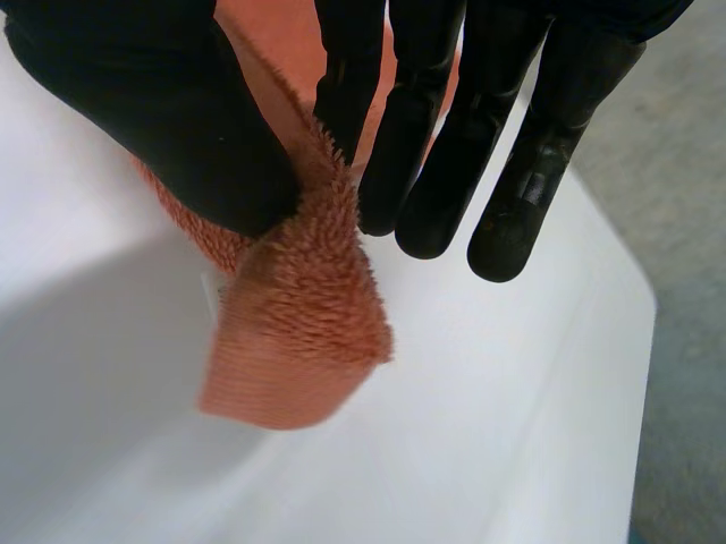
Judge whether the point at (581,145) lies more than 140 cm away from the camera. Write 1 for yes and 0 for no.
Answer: 0
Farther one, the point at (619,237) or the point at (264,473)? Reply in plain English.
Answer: The point at (619,237).
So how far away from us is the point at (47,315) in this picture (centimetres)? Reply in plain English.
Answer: 16.0 cm, roughly.
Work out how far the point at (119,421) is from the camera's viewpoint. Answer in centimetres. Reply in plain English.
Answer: Roughly 16.1 cm from the viewpoint.
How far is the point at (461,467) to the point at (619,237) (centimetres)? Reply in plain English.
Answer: Straight line: 51.5 cm.
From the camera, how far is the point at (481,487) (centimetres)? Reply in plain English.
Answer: It's about 25.8 cm away.
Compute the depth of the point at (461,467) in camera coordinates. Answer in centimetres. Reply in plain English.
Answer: The point at (461,467) sits about 25.4 cm away.
